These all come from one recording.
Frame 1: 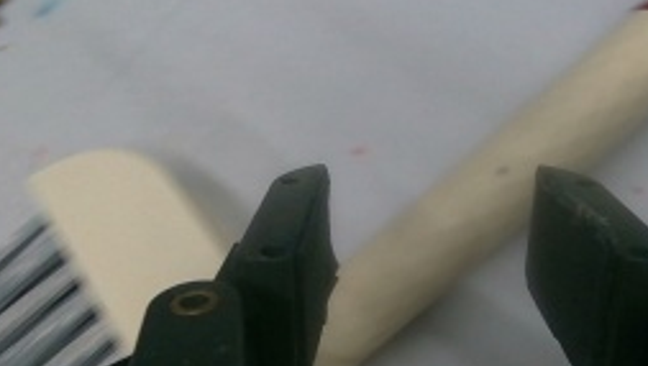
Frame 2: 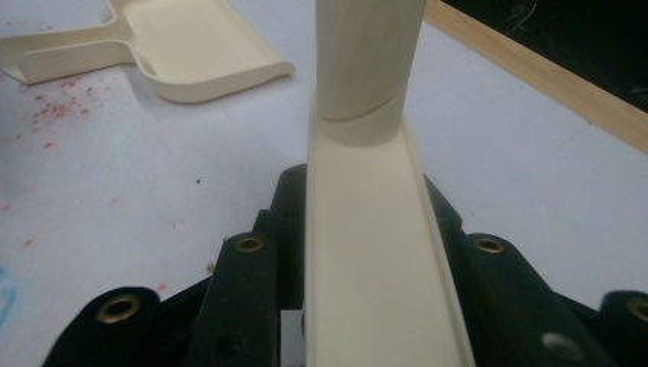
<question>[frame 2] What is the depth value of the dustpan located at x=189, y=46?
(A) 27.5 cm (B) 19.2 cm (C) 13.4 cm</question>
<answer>A</answer>
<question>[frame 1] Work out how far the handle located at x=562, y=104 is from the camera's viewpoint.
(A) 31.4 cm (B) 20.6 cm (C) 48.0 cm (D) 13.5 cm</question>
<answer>D</answer>
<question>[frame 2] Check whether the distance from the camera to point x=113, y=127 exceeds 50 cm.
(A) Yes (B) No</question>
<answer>B</answer>
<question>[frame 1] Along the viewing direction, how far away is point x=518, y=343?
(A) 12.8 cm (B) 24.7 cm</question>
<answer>A</answer>
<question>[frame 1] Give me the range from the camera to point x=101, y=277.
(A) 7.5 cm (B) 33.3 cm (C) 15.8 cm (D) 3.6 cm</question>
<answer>C</answer>
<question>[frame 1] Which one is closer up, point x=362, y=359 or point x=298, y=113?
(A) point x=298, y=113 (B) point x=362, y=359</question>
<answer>B</answer>
